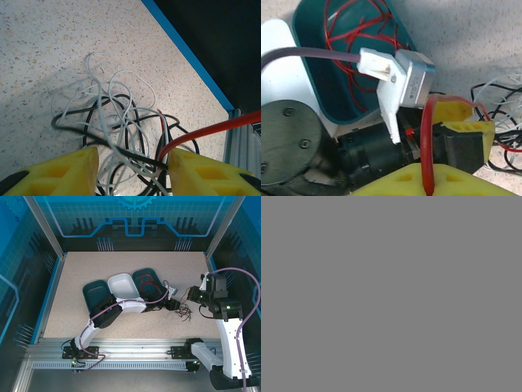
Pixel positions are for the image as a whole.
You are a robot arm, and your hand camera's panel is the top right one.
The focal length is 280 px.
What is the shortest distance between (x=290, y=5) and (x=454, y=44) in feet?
1.214

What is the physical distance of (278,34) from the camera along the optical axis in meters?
0.527

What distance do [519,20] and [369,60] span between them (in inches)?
9.59

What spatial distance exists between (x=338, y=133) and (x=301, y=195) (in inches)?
10.15

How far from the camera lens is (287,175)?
0.585 ft

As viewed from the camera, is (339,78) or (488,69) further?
(339,78)

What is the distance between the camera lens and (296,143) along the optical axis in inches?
7.39

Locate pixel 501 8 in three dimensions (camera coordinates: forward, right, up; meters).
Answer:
(0.375, 0.160, 0.130)

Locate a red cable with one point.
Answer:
(427, 130)

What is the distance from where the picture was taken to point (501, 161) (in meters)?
0.345

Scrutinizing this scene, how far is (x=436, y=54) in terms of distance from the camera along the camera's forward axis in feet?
1.350

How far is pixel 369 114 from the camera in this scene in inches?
14.98

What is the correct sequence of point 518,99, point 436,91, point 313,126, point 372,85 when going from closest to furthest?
1. point 313,126
2. point 518,99
3. point 436,91
4. point 372,85

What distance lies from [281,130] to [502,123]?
10.63 inches

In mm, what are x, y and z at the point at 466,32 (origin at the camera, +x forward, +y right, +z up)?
(394, 111, 97)

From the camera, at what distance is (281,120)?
0.641ft

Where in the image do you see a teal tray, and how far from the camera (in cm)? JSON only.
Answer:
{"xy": [342, 96], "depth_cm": 46.1}

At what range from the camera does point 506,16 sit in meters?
0.369

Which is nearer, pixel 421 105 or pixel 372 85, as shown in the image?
pixel 421 105
